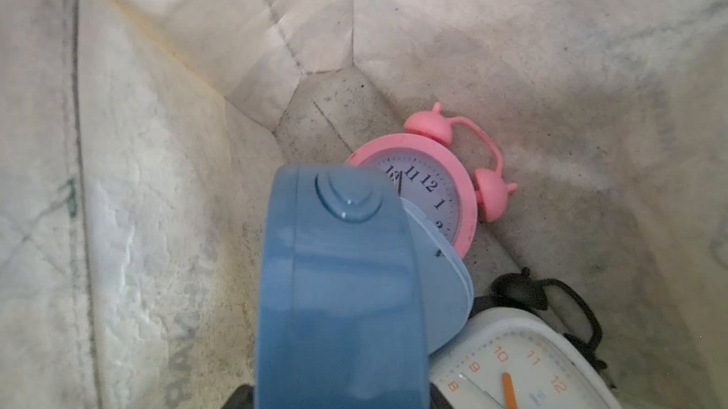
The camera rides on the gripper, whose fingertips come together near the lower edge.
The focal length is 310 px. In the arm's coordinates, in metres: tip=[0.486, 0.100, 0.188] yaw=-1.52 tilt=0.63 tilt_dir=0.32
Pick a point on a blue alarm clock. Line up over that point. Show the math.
Blue alarm clock: pixel (333, 331)
Going straight down, the gripper lands at: (337, 398)
Offset right in the image ≈ 0.004 m
Offset up in the image ≈ 0.025 m
Image right, in the arm's axes = (cos(yaw), sin(yaw)) = (cos(-1.52), sin(-1.52)) = (0.051, -0.999)
Image up, in the arm's axes = (-sin(yaw), cos(yaw)) = (0.999, 0.051)
Move = offset right × image right + offset up × image up = 0.004 × (0.051, -0.999) + 0.025 × (0.999, 0.051) = (0.025, -0.003) m
Target = tip + move = (0.486, 0.100) + (0.025, -0.003) = (0.511, 0.097) m
Length of the move = √(0.025² + (-0.003)²) = 0.025 m
Lined up before the move (within 0.02 m)? 0.025 ≥ 0.02, so no
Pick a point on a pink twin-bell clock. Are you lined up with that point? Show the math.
Pink twin-bell clock: pixel (424, 186)
Going straight down, the gripper lands at: (337, 398)
Offset right in the image ≈ 0.039 m
Offset up in the image ≈ 0.092 m
Image right, in the arm's axes = (cos(yaw), sin(yaw)) = (cos(-1.52), sin(-1.52)) = (0.051, -0.999)
Image up, in the arm's axes = (-sin(yaw), cos(yaw)) = (0.999, 0.051)
Move = offset right × image right + offset up × image up = 0.039 × (0.051, -0.999) + 0.092 × (0.999, 0.051) = (0.094, -0.034) m
Target = tip + move = (0.486, 0.100) + (0.094, -0.034) = (0.580, 0.066) m
Length of the move = √(0.094² + (-0.034)²) = 0.100 m
Lined up (within 0.02 m)? 0.100 ≥ 0.02, so no
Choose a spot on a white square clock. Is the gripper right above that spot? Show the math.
White square clock: pixel (538, 407)
Going straight down, the gripper lands at: (337, 398)
Offset right in the image ≈ 0.091 m
Offset up in the image ≈ -0.030 m
Image right, in the arm's axes = (cos(yaw), sin(yaw)) = (cos(-1.52), sin(-1.52)) = (0.051, -0.999)
Image up, in the arm's axes = (-sin(yaw), cos(yaw)) = (0.999, 0.051)
Move = offset right × image right + offset up × image up = 0.091 × (0.051, -0.999) + (-0.030) × (0.999, 0.051) = (-0.025, -0.092) m
Target = tip + move = (0.486, 0.100) + (-0.025, -0.092) = (0.461, 0.008) m
Length of the move = √((-0.025)² + (-0.092)²) = 0.095 m
Lined up (within 0.02 m)? 0.095 ≥ 0.02, so no
